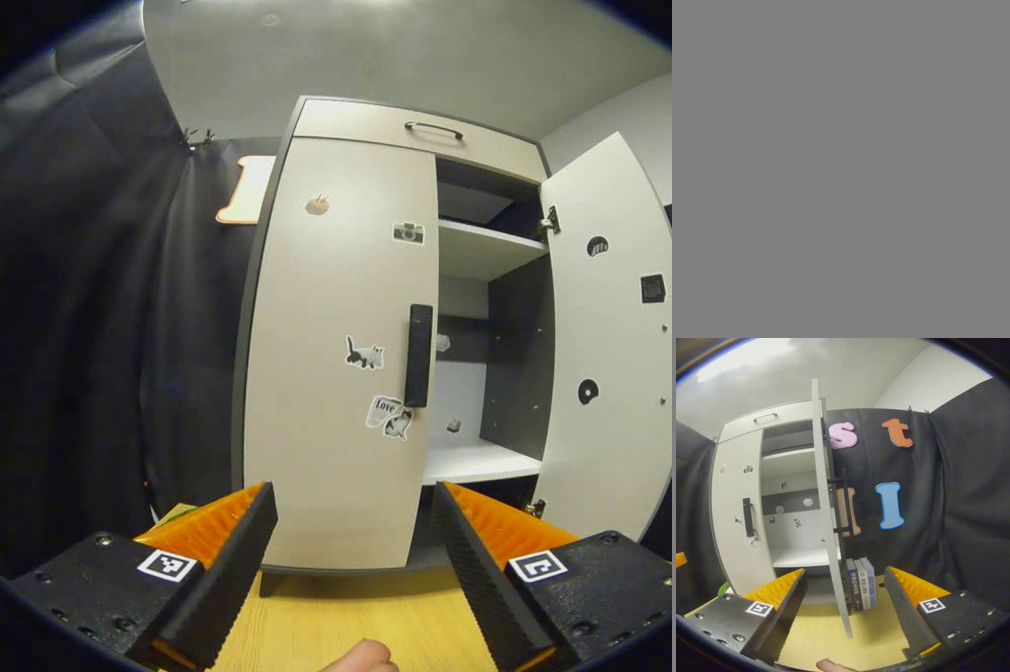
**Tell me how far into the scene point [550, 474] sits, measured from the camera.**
409 mm

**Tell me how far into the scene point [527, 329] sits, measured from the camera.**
559 mm

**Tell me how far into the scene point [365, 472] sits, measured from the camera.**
404 mm

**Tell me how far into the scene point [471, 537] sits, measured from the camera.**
85 mm

